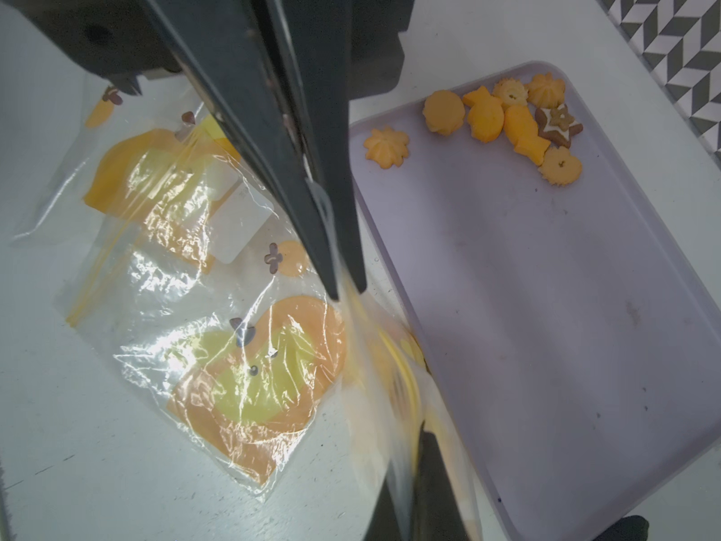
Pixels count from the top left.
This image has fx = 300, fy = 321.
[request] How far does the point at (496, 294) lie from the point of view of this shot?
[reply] About 276 mm.
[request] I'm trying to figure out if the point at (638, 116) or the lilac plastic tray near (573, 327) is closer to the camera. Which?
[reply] The lilac plastic tray near (573, 327).
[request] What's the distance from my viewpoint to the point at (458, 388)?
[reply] About 252 mm.
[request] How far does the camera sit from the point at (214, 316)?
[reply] About 261 mm.
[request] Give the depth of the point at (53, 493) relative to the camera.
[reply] About 227 mm.
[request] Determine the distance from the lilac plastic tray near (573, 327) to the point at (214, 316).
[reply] About 322 mm.
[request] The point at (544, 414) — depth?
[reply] About 248 mm.
